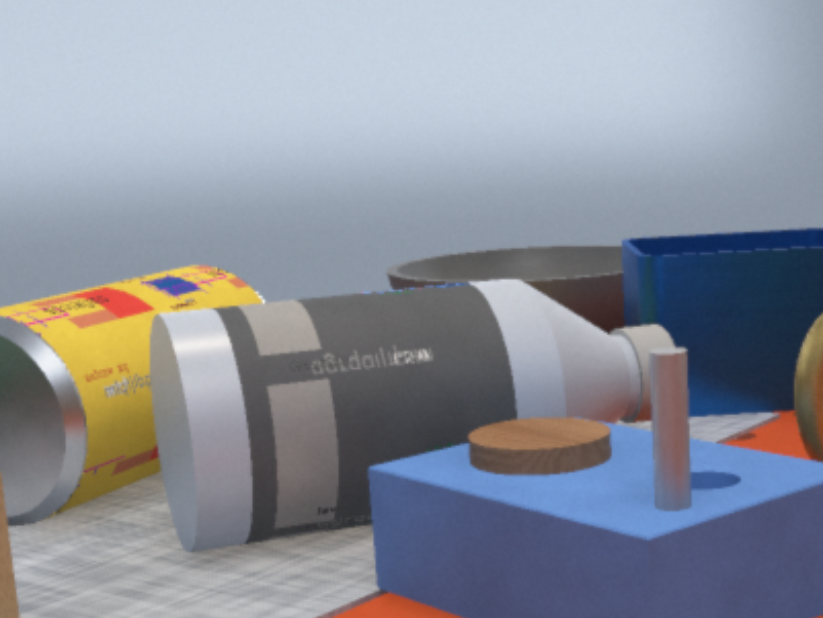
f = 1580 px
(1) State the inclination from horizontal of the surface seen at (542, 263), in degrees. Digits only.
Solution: 68
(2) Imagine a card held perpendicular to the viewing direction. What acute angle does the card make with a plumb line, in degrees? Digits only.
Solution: 8
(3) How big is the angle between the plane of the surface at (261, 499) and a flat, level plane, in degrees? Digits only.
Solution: 63
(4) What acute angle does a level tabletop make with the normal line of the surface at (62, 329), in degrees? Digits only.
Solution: 54
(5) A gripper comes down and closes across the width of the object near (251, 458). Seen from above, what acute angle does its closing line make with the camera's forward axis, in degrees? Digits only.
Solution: 18
